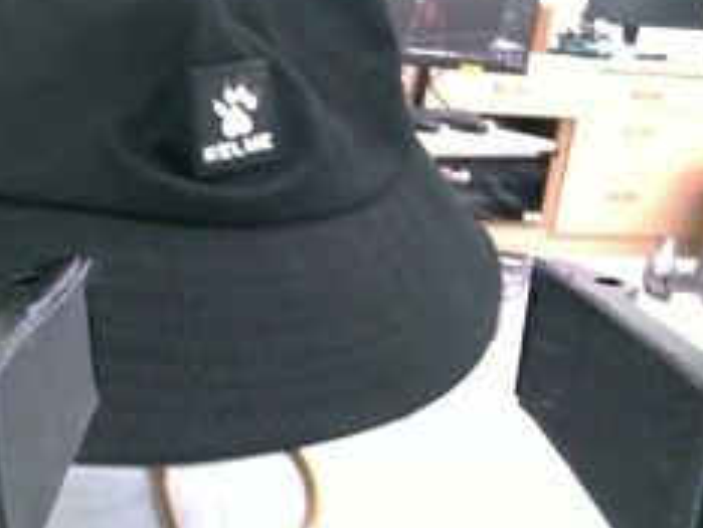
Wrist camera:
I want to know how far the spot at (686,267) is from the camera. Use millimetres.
2707 millimetres
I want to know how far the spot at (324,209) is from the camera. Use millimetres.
211 millimetres
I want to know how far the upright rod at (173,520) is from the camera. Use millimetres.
290 millimetres
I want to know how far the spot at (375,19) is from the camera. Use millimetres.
262 millimetres
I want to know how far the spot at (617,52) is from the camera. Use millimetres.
3112 millimetres
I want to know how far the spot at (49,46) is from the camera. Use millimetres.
184 millimetres
